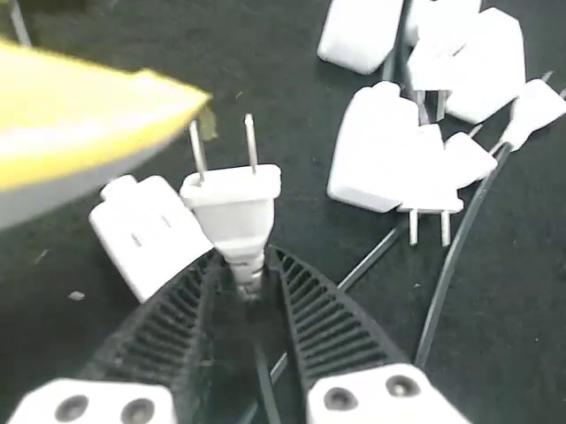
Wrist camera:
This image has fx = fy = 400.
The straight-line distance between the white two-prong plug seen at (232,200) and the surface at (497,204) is 0.146 m.
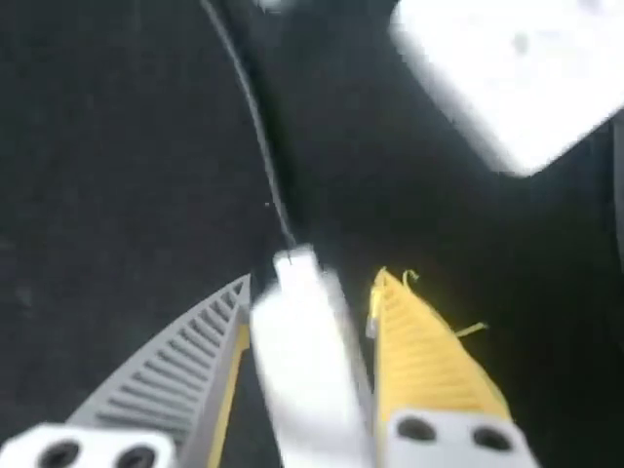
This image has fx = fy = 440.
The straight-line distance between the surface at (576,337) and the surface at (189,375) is 0.106 m.
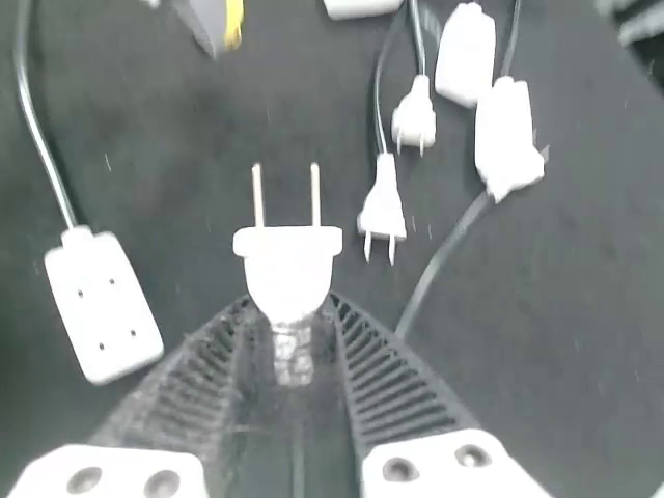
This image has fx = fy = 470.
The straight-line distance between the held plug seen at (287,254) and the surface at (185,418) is 0.043 m.
